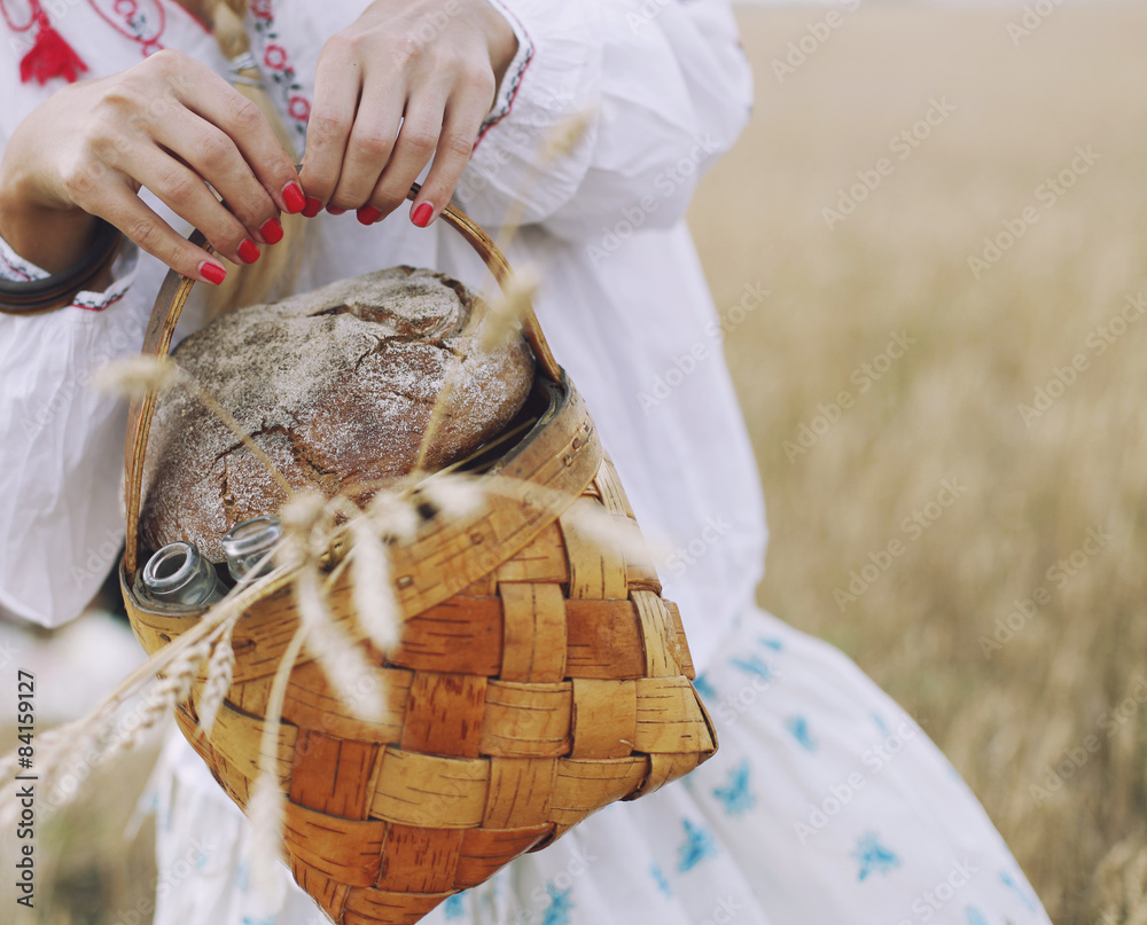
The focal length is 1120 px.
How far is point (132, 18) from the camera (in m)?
0.64
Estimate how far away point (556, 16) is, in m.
0.64
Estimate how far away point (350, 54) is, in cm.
53.9
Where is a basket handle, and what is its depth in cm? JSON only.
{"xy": [176, 307], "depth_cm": 51.5}
